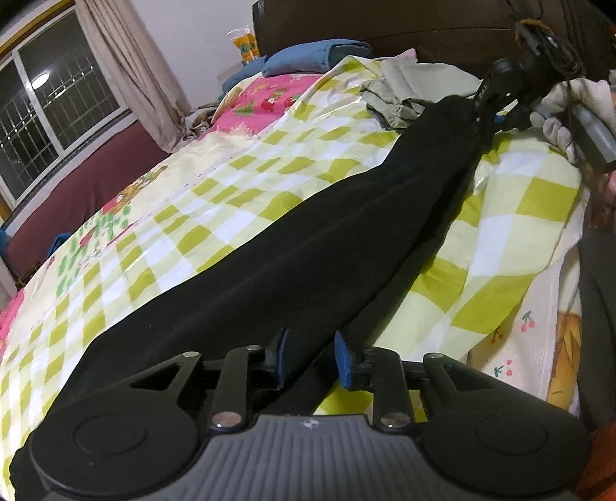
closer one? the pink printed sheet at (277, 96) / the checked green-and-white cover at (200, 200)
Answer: checked green-and-white cover
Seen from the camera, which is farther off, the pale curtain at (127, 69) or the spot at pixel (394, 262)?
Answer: pale curtain at (127, 69)
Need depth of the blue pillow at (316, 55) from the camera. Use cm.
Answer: 66.7
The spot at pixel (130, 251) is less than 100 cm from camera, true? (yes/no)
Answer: yes
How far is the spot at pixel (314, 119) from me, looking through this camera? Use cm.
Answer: 63.5
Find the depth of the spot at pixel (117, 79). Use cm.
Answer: 138.8
